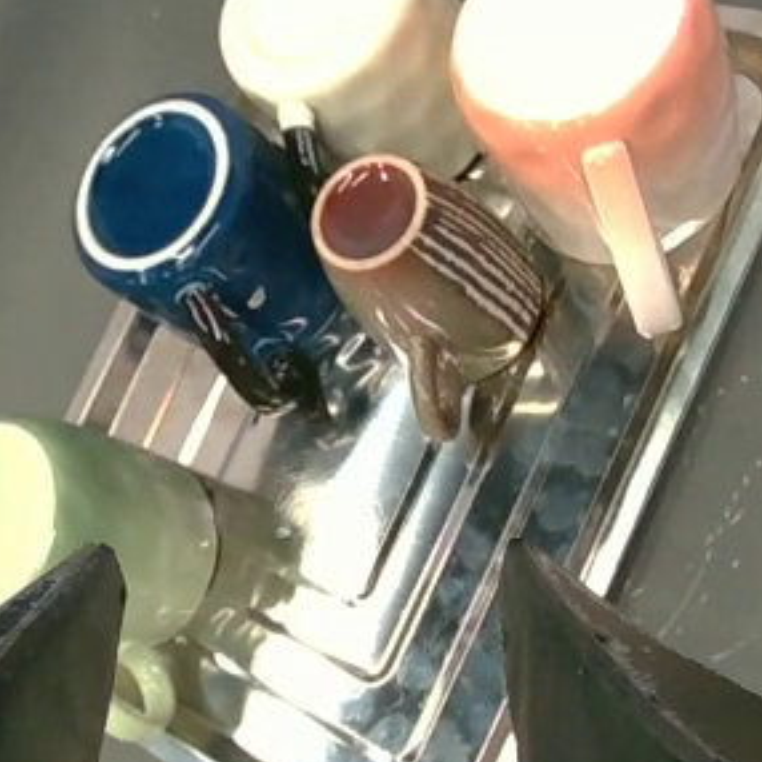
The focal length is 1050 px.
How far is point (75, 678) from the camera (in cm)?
12.0
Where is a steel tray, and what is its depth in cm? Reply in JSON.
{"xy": [339, 723], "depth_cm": 39.2}
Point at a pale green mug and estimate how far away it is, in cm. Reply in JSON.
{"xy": [25, 491], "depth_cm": 37.5}
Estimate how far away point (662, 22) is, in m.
0.306
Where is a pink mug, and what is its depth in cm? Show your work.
Pixel: (598, 105)
Edges: (517, 193), (725, 44)
Size in the image = √((725 − 517)² + (193 − 44)²) = 256 px
True size ≈ 7.7 cm
Distance from the camera = focal length × true size / size in the image = 1050 × 7.7 / 256 = 31.6 cm
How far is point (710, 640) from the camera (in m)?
0.340
